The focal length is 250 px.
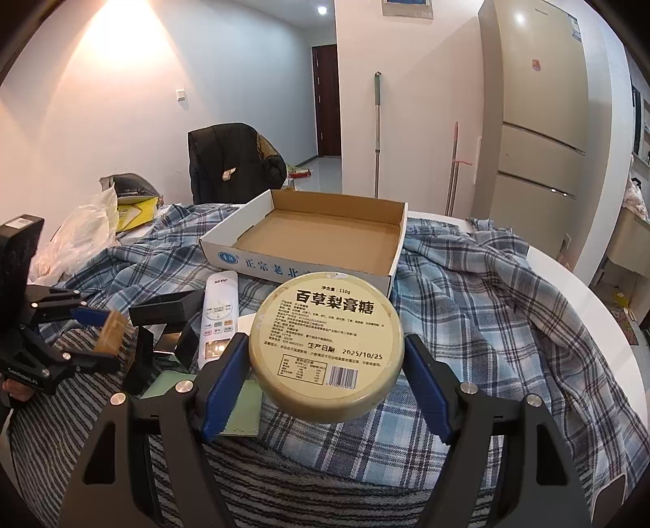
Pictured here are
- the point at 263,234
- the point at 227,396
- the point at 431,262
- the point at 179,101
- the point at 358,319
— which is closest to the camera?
the point at 227,396

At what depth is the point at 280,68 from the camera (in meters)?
2.518

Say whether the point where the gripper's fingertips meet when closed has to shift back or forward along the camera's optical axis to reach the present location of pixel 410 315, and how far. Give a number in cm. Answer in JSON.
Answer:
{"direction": "forward", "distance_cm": 10.3}

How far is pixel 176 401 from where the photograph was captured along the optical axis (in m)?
0.062

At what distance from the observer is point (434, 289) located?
0.253 meters

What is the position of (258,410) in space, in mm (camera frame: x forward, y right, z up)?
(149, -45, -95)

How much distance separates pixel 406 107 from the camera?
4.130 feet

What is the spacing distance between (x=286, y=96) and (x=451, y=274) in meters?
3.614

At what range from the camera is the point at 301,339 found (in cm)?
9.7

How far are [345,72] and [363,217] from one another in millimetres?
1483

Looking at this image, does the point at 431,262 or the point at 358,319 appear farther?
the point at 431,262

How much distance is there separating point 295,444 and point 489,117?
1557 millimetres

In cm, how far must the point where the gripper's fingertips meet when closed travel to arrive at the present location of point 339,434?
8.4

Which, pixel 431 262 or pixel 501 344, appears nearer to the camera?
pixel 501 344

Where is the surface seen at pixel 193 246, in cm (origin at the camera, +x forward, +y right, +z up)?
(35.0, -20.2, 3.9)

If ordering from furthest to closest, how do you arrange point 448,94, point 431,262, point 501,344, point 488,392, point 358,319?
point 448,94 → point 431,262 → point 501,344 → point 488,392 → point 358,319

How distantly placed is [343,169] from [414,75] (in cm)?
84.5

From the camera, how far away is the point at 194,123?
5.503 ft

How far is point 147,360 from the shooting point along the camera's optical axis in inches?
6.43

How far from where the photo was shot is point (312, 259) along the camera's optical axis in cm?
31.9

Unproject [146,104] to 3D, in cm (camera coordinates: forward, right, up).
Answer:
(115.8, -129.6, 121.6)

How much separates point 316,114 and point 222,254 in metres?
4.420

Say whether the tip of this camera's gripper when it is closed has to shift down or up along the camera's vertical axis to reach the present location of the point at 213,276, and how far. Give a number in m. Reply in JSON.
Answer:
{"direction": "up", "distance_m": 0.030}

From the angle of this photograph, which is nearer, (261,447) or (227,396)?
(227,396)

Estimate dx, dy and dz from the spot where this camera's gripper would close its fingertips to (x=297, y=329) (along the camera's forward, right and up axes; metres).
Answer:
(-0.029, -0.012, 0.013)

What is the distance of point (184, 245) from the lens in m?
0.363

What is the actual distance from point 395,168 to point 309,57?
3.398 metres
